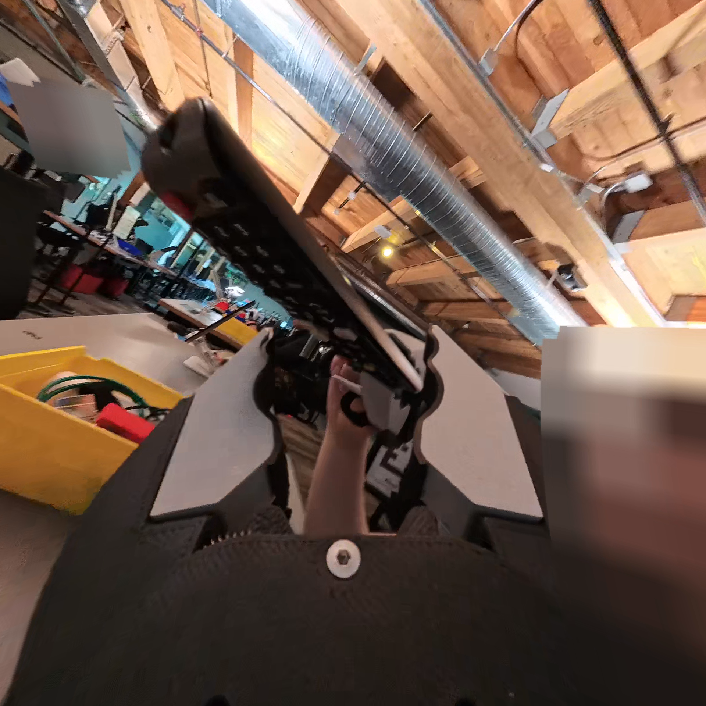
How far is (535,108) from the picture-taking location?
218.2 cm

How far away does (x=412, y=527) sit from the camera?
59 mm

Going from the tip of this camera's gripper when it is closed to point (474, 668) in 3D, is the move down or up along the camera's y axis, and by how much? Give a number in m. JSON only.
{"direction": "down", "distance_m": 0.056}

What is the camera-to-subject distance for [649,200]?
2.431 meters

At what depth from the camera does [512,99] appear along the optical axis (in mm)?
2124

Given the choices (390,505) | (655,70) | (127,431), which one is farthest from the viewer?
(655,70)

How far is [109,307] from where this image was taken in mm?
3851

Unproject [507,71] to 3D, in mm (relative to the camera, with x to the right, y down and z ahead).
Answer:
(1079, -1964, 2067)

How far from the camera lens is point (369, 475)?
3.097 feet

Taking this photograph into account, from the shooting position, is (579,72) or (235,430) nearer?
(235,430)

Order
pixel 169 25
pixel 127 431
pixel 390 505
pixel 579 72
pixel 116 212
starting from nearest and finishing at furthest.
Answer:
pixel 127 431, pixel 390 505, pixel 579 72, pixel 116 212, pixel 169 25

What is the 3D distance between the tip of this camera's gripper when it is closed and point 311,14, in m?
3.885

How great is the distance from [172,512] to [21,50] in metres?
8.940

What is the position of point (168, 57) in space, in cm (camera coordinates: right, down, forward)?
(-256.5, -412.2, 412.8)

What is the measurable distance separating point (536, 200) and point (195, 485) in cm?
296.6

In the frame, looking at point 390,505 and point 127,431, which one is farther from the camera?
point 390,505

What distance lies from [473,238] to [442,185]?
1.825 feet

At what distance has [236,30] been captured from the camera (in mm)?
2070

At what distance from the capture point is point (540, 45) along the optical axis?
1941 mm

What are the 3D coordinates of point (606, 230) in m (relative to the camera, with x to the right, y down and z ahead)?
(2.257, -1.090, 2.640)

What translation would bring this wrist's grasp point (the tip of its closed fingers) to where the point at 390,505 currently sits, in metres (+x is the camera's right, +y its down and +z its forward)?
(0.116, 0.480, 0.754)

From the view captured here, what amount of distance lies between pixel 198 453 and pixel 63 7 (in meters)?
5.567

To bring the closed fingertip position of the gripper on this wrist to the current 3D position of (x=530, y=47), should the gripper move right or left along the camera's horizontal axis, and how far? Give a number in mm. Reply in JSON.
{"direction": "right", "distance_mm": 1183}

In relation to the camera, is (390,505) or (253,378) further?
(390,505)

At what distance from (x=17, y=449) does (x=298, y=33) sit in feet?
8.891

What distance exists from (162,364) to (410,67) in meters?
2.354

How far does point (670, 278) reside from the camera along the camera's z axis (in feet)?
9.674
